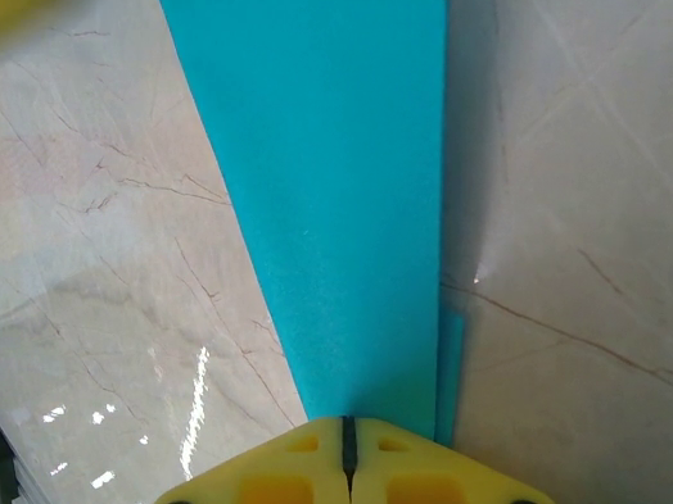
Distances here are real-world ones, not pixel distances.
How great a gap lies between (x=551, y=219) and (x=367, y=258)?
0.028 m

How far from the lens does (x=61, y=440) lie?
231mm

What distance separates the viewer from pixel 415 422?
0.271 feet

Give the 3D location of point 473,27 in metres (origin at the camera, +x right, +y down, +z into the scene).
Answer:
(0.016, -0.027, 0.060)

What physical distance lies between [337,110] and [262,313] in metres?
0.047

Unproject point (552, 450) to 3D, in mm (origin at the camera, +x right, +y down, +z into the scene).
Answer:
(30, 28, 69)

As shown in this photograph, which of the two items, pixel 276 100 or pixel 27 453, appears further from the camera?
pixel 27 453

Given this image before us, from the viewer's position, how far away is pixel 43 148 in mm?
152

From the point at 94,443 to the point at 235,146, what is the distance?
0.543ft

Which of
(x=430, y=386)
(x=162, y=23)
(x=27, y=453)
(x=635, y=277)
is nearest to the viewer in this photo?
(x=635, y=277)

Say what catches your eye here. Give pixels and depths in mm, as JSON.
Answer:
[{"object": "paper", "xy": [325, 178], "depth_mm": 79}]

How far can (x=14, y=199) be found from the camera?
0.181m

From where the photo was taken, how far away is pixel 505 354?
7.0cm

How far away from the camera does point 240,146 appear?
0.090m

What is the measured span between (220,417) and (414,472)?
7.2 cm

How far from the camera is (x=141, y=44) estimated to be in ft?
0.345

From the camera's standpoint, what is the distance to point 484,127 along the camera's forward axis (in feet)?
0.206

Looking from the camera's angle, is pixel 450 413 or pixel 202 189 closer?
pixel 450 413
